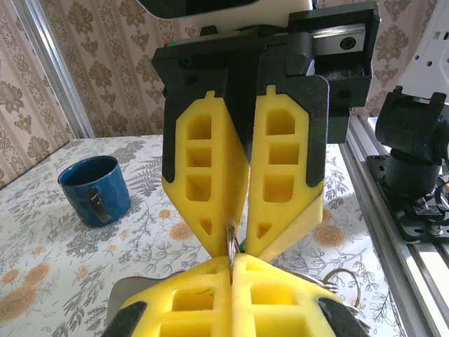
What is the separation between the fingertips and the blue mug? Answer: Around 34.7 cm, I'd say.
